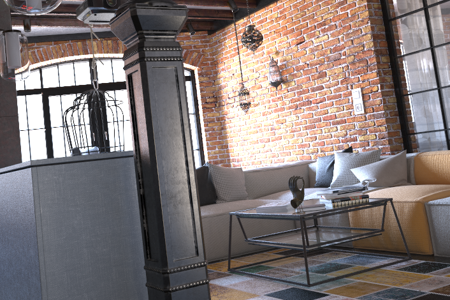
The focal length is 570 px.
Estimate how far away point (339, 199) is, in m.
3.629
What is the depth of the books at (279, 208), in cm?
380.2
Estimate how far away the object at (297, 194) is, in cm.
337.9
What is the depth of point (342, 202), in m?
3.625
